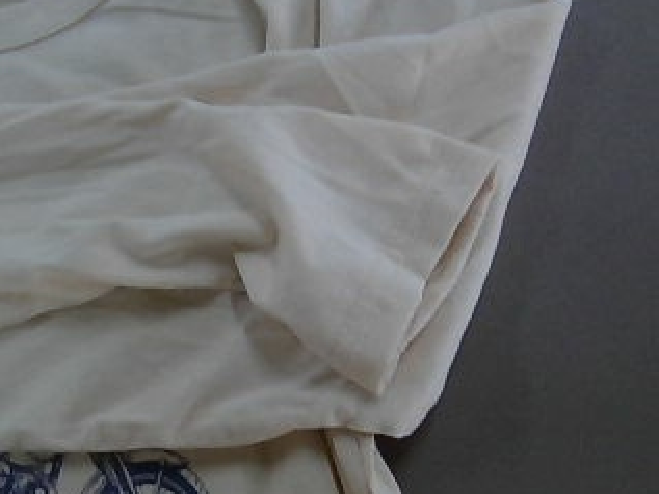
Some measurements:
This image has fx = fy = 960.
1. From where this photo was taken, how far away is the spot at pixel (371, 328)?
33.3 cm.
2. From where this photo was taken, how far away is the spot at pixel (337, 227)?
34.5 cm.
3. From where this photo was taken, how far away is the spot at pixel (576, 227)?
34.8 cm.
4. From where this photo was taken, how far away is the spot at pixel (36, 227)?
35.7 cm.
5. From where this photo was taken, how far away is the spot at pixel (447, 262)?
34.4 cm.
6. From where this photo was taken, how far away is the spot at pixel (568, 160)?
35.5 cm.
